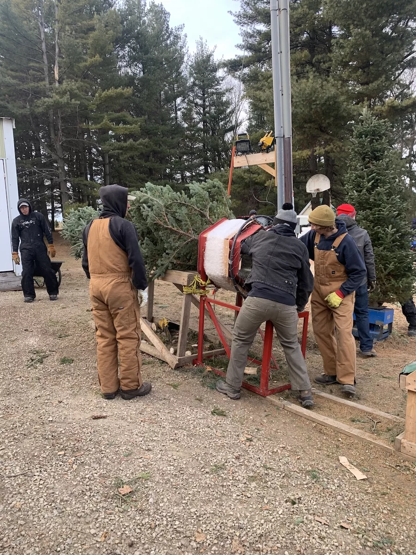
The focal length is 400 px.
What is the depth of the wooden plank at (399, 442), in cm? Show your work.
Edges: (403, 432), (398, 452)
Actual size ≈ 16.0 cm
Size in pixels = √((403 - 398)² + (452 - 432)²) = 21 px
Distance from the camera = focal length · actual size / size in pixels = 400 · 16.0 / 21 = 304.8 cm
